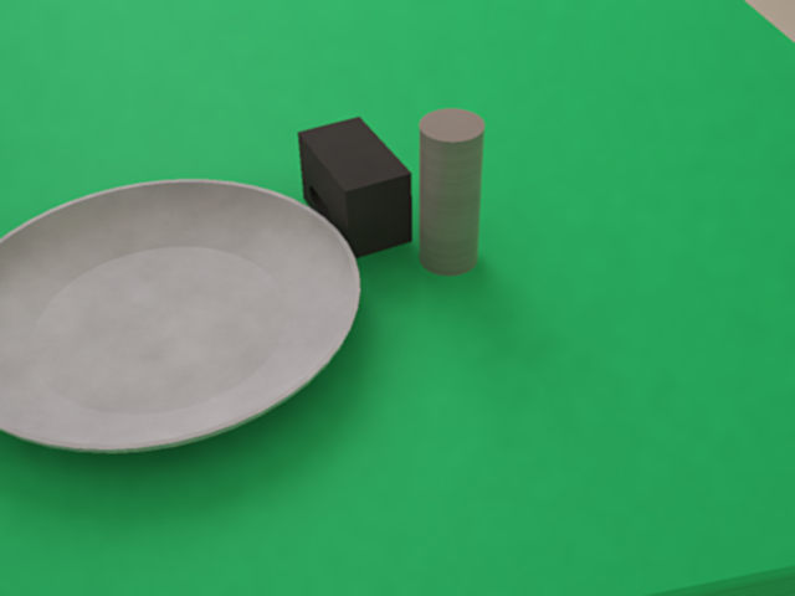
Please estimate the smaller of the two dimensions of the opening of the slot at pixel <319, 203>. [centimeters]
1.0 centimetres
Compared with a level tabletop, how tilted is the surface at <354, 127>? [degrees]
0 deg
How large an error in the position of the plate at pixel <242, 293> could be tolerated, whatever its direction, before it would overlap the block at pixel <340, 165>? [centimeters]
0.5 centimetres
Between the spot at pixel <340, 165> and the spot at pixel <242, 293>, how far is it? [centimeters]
8.0 centimetres
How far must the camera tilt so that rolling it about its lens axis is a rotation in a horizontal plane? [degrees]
50 deg
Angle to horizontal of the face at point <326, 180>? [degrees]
89 deg
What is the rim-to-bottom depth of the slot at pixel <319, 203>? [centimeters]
0.3 centimetres
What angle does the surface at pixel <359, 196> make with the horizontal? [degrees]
90 deg
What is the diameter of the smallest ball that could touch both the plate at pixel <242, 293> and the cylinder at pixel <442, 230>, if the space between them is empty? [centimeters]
3.7 centimetres
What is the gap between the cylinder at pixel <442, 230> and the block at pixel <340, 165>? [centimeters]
0.8 centimetres
